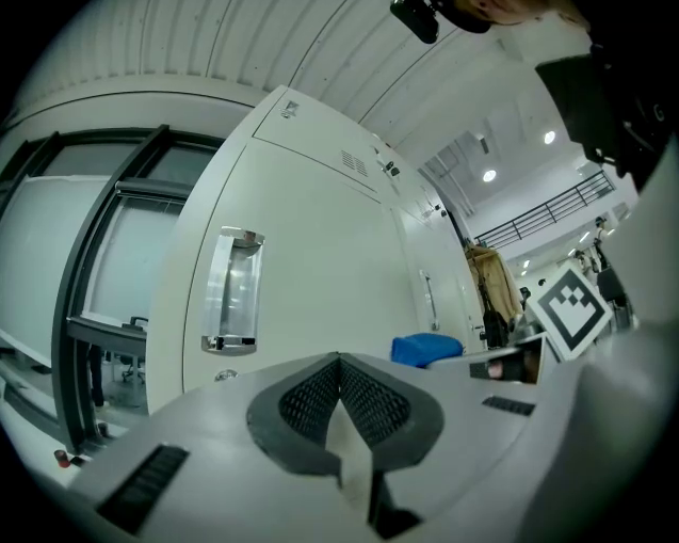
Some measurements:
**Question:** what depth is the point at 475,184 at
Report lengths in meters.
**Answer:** 4.061 m

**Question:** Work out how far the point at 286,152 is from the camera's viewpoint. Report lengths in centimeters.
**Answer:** 21.4 cm

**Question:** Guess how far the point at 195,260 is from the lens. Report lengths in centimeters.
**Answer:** 10.7 cm

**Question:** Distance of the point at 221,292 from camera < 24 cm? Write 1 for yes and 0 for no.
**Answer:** 1

